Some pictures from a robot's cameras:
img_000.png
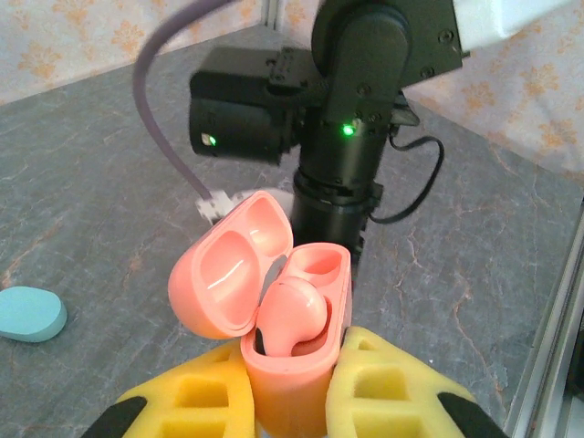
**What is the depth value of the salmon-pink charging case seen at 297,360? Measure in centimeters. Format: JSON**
{"answer_cm": 7.0}

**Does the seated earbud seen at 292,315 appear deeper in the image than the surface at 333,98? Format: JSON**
{"answer": false}

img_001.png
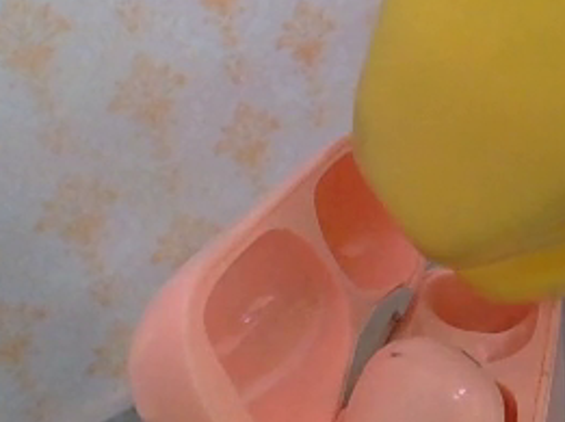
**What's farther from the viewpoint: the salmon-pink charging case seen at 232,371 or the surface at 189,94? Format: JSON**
{"answer": "surface at 189,94"}

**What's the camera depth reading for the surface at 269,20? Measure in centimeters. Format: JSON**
{"answer_cm": 65.9}

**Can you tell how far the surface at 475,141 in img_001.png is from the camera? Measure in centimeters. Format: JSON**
{"answer_cm": 5.9}

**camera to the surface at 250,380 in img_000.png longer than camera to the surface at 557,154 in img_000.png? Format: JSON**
{"answer": false}

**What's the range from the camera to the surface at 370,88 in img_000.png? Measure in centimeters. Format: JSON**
{"answer_cm": 17.3}

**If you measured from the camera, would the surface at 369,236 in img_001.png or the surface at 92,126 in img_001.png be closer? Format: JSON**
{"answer": "surface at 369,236 in img_001.png"}

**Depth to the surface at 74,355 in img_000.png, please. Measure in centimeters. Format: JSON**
{"answer_cm": 30.1}

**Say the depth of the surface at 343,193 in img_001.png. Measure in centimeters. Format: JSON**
{"answer_cm": 11.0}

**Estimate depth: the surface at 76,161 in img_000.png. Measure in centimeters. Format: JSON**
{"answer_cm": 44.6}

